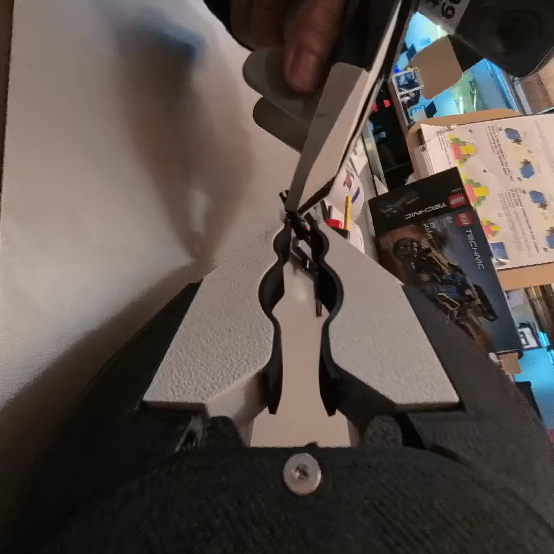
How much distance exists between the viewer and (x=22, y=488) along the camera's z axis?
85 millimetres

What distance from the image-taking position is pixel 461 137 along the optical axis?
1.801 feet

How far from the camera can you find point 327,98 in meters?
0.13

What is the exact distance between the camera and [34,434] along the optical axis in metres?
0.09

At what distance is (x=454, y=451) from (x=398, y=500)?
0.051 feet

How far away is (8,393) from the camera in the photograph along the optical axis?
86mm

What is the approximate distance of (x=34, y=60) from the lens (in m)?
0.11

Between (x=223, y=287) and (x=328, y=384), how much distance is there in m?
0.04

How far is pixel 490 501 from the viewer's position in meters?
0.05

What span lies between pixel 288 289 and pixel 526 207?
0.54 meters

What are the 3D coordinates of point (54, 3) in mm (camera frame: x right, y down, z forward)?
(-83, -104, 118)

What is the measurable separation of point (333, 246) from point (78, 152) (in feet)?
0.31

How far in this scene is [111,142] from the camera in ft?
0.41

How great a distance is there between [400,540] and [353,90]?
0.14m

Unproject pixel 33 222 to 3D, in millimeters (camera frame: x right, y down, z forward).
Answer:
(-70, -17, 99)

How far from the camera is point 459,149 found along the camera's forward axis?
54.5 centimetres

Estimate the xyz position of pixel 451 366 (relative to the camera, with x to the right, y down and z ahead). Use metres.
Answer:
(0.039, 0.019, 0.070)

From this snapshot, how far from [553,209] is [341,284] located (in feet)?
2.07
